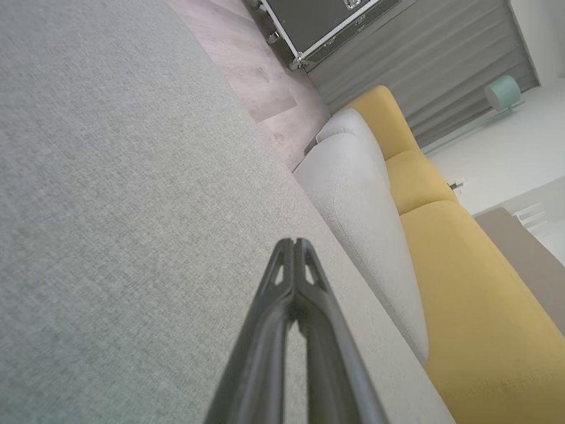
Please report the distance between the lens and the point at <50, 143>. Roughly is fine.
14 centimeters

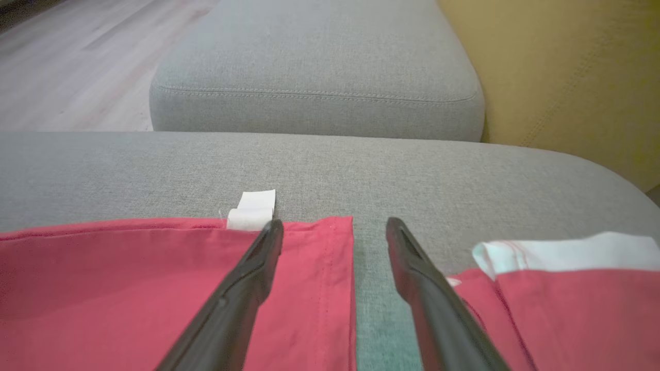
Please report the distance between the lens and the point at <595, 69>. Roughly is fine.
27 centimeters

